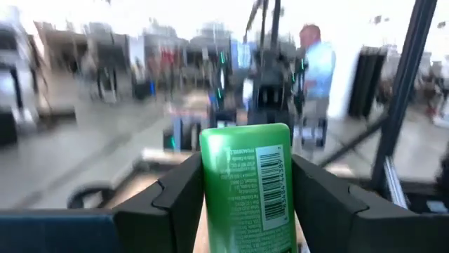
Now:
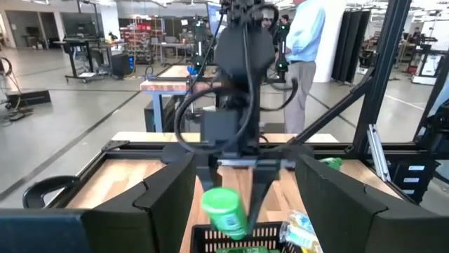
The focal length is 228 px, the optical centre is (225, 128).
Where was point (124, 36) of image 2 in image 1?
[149, 66]
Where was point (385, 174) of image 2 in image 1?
hidden
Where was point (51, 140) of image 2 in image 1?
[72, 156]
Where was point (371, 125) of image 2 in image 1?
[387, 157]
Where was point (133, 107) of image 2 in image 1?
[152, 129]
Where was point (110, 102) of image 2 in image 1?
[131, 123]
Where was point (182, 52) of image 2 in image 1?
[201, 82]
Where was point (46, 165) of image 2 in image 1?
[65, 180]
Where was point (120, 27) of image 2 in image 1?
[146, 58]
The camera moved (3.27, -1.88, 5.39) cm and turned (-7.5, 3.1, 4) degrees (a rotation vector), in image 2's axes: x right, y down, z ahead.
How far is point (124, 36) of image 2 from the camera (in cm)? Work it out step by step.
Same point in image 1: (149, 66)
Lens distortion: small
Corrected for the turn = (149, 66) rotated by (7.5, -3.1, -4) degrees = (126, 37)
Parallax in x = 126 - 124 = 2 px, too small to triangulate
Depth by eye ≈ 474.1 cm
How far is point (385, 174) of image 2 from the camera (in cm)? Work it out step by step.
Same point in image 1: hidden, so can't triangulate
Depth by eye ≈ 57.3 cm
